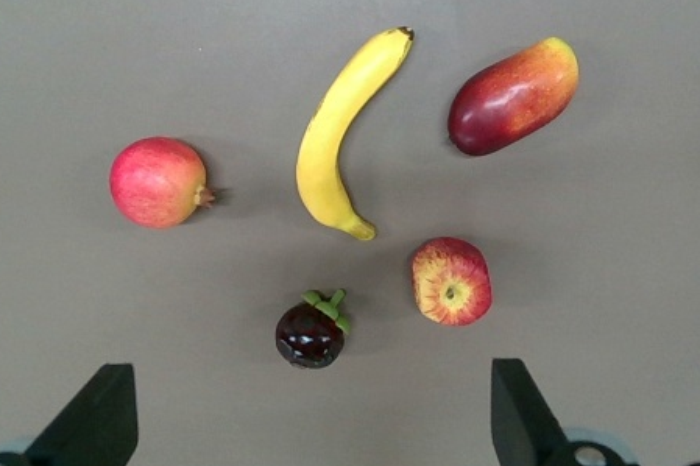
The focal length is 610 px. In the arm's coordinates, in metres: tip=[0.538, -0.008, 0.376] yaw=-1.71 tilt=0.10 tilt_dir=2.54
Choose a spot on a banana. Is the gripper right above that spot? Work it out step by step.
Banana: at (339, 133)
Spot straight below the gripper: (364, 139)
Gap right in the image: about -0.020 m
Gap up in the image: about 0.010 m
Image right, in the arm's axes = (cos(yaw), sin(yaw)) = (cos(-1.71), sin(-1.71)) = (-0.139, -0.990)
Image up, in the arm's axes = (-sin(yaw), cos(yaw)) = (0.990, -0.139)
Move = gap right * image right + gap up * image up = -0.020 * (-0.139, -0.990) + 0.010 * (0.990, -0.139) = (0.013, 0.018) m
New position = tip + move = (0.538, -0.008) + (0.013, 0.018) = (0.551, 0.010) m
Distance to move = sqrt(0.013^2 + 0.018^2) = 0.022 m
Lined up (within 0.02 m)? 0.022 >= 0.02, so no
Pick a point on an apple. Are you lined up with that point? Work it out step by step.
Apple: at (452, 282)
Spot straight below the gripper: (364, 139)
Gap right in the image: about 0.073 m
Gap up in the image: about -0.110 m
Image right, in the arm's axes = (cos(yaw), sin(yaw)) = (cos(-1.71), sin(-1.71)) = (-0.139, -0.990)
Image up, in the arm's axes = (-sin(yaw), cos(yaw)) = (0.990, -0.139)
Move = gap right * image right + gap up * image up = 0.073 * (-0.139, -0.990) + (-0.110) * (0.990, -0.139) = (-0.119, -0.057) m
New position = tip + move = (0.538, -0.008) + (-0.119, -0.057) = (0.419, -0.065) m
Distance to move = sqrt((-0.119)^2 + (-0.057)^2) = 0.132 m
Lined up (within 0.02 m)? 0.132 >= 0.02, so no
